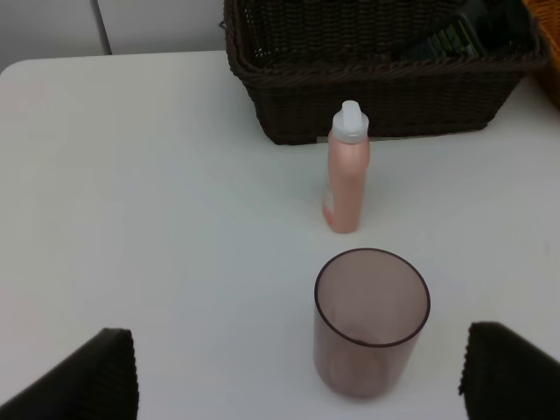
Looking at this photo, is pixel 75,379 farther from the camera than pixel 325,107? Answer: No.
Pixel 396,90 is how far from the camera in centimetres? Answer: It's 48.7 cm away.
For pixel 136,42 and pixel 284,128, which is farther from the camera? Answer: Pixel 136,42 is deeper.
